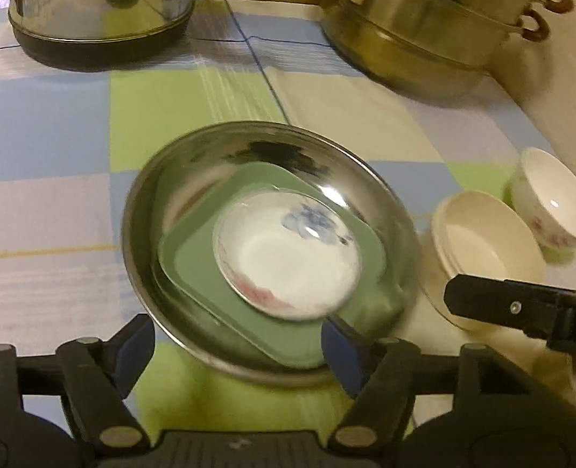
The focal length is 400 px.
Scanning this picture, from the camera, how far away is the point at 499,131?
0.512 m

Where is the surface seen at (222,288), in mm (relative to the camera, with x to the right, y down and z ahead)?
(-44, 37, 266)

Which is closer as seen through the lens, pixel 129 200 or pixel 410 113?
pixel 129 200

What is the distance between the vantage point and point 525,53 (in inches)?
22.04

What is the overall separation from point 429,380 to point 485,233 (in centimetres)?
31.0

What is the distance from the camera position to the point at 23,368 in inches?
3.03

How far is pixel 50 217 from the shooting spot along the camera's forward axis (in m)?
0.257

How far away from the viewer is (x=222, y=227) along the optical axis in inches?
10.73

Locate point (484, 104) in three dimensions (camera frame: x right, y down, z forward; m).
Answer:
(0.309, -0.195, 0.546)

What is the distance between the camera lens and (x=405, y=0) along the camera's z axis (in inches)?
14.96

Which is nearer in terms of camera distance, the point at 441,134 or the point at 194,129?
the point at 194,129

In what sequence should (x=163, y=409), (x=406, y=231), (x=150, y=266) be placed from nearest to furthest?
(x=163, y=409)
(x=150, y=266)
(x=406, y=231)

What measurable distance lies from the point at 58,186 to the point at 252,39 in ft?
1.049

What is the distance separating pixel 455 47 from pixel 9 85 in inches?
19.65

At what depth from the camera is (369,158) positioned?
1.278ft

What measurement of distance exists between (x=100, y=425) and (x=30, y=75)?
412 millimetres

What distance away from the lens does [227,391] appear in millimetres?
230
